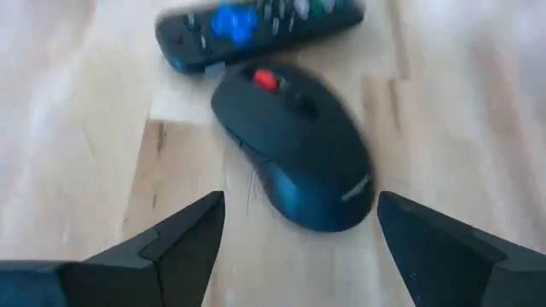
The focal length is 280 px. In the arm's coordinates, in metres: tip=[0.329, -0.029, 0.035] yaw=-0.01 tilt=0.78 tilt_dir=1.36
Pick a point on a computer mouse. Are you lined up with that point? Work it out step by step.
Computer mouse: pixel (283, 116)
Spot straight below the gripper: (281, 220)
Error right in the picture ≈ -0.003 m
Error up in the picture ≈ 0.049 m
Picture right, in the arm's axes = (cos(yaw), sin(yaw)) = (cos(-0.01), sin(-0.01)) = (1.000, -0.010)
Picture up, in the arm's axes = (-sin(yaw), cos(yaw)) = (0.010, 1.000)
Move = error right · picture right + error up · picture up = -0.003 · (1.000, -0.010) + 0.049 · (0.010, 1.000) = (-0.003, 0.049) m
New position = tip + move = (0.329, -0.029) + (-0.003, 0.049) = (0.326, 0.020) m
Length of the move = √((-0.003)² + 0.049²) = 0.049 m
Lined up (within 0.02 m)? 0.049 ≥ 0.02, so no
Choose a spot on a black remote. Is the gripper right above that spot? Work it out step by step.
Black remote: pixel (215, 37)
Spot straight below the gripper: (281, 220)
Error right in the picture ≈ -0.042 m
Error up in the picture ≈ 0.101 m
Picture right, in the arm's axes = (cos(yaw), sin(yaw)) = (cos(-0.01), sin(-0.01)) = (1.000, -0.010)
Picture up, in the arm's axes = (-sin(yaw), cos(yaw)) = (0.010, 1.000)
Move = error right · picture right + error up · picture up = -0.042 · (1.000, -0.010) + 0.101 · (0.010, 1.000) = (-0.041, 0.101) m
New position = tip + move = (0.329, -0.029) + (-0.041, 0.101) = (0.288, 0.072) m
Length of the move = √((-0.041)² + 0.101²) = 0.109 m
Lined up (within 0.02 m)? 0.109 ≥ 0.02, so no
